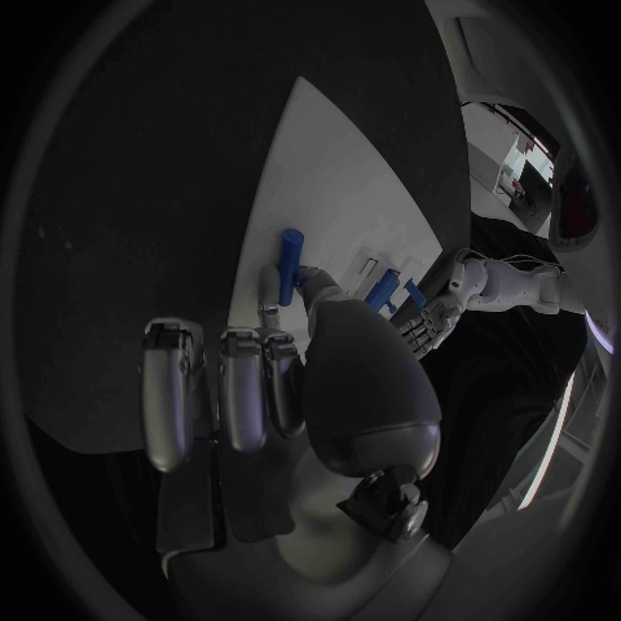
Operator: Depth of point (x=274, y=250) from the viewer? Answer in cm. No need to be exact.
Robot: 12 centimeters, roughly.
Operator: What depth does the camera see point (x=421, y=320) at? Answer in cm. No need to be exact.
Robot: Around 37 centimeters.
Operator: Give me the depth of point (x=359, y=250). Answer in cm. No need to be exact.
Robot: 17 centimeters, roughly.
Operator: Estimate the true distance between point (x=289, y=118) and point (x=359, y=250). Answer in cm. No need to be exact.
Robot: Just about 12 centimeters.
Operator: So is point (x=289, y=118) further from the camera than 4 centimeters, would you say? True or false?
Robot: True.
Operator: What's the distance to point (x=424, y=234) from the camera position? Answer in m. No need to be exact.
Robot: Approximately 0.22 meters.
